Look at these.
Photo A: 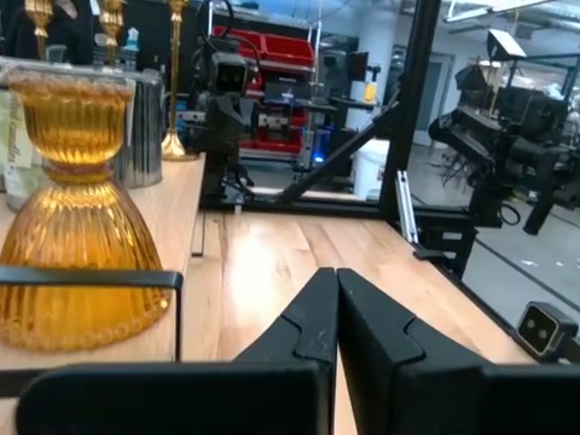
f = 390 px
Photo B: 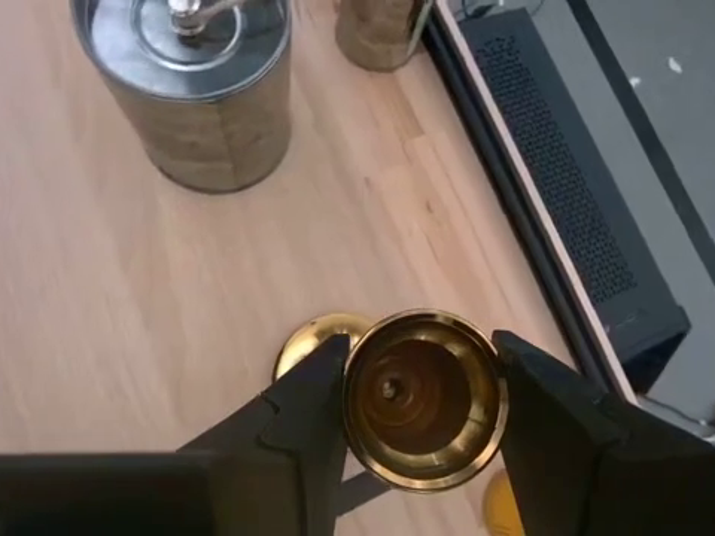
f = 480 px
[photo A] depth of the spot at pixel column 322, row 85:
4.80 m
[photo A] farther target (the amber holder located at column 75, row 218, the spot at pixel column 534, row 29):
the spot at pixel column 534, row 29
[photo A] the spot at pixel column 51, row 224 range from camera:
0.15 m
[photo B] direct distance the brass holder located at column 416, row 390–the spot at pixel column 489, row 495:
0.33 m
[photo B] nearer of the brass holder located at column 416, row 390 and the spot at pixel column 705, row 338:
the brass holder located at column 416, row 390
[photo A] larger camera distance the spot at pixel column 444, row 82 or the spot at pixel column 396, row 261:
the spot at pixel column 444, row 82
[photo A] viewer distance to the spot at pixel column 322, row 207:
0.80 m
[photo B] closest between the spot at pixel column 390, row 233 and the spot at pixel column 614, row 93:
the spot at pixel column 390, row 233
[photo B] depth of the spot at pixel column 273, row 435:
0.06 m
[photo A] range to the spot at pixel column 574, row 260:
3.16 m
